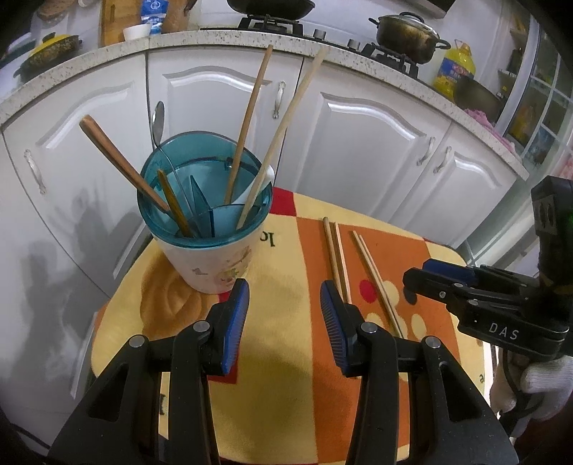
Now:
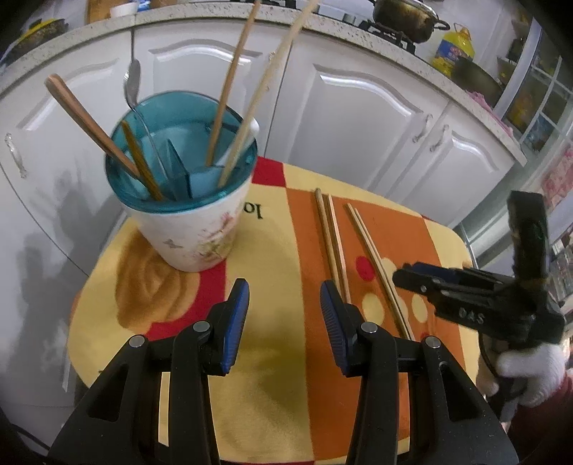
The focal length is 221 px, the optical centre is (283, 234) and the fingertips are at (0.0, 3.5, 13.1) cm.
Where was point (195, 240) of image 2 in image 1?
[219, 269]
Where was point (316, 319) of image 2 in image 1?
[321, 336]
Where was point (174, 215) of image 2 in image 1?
[202, 249]
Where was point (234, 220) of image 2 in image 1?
[252, 250]
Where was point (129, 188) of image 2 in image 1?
[159, 222]
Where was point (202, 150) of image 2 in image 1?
[222, 186]
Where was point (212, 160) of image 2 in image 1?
[231, 195]
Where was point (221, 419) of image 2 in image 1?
[230, 425]
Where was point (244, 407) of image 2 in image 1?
[251, 414]
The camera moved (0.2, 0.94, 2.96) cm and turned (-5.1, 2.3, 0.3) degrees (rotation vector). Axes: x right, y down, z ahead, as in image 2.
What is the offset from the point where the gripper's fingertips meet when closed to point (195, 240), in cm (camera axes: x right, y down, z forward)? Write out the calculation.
Match in image 1: (219, 269)
Lens distortion: too large to triangulate
Depth ≈ 15.7 cm
Right of the camera ≈ -6.6 cm
Down from the camera ≈ 0.5 cm
From the fingertips = (right, down, depth) - fingertips = (-6.6, 0.5, 15.7) - (0.0, 3.5, 13.1) = (-6.6, -3.0, 2.6) cm
If I closed now, would that point be between the fingertips? no
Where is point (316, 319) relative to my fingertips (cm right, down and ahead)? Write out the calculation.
Match in image 1: (321, 336)
Lens distortion: small
Corrected for the turn = (321, 336) rotated by (5.1, -2.3, -0.3) degrees = (311, 312)
Disparity in y = 312 - 319 = -7 px, too small to triangulate
Depth ≈ 21.5 cm
Right of the camera ≈ 3.4 cm
Down from the camera ≈ 8.8 cm
From the fingertips = (right, down, depth) - fingertips = (3.4, 8.8, 21.5) - (0.0, 3.5, 13.1) = (3.4, 5.3, 8.4) cm
If I closed now, would that point be between the fingertips? no
